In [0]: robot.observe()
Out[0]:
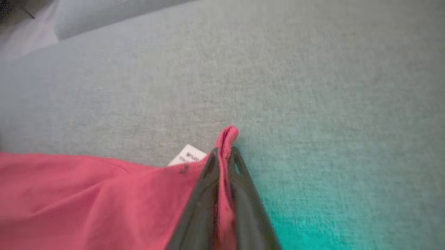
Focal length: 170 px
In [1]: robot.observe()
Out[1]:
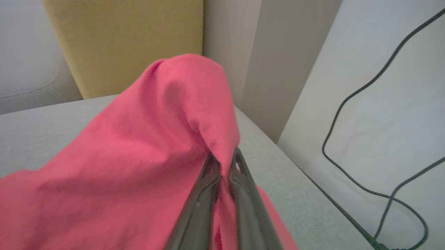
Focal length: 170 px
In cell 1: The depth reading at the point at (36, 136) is 0.21 m.
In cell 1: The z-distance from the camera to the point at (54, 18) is 0.29 m.
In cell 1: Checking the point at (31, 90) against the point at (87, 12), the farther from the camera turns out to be the point at (31, 90).
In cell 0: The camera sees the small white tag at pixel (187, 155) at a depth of 0.11 m.
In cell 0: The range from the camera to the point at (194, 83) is 0.14 m.
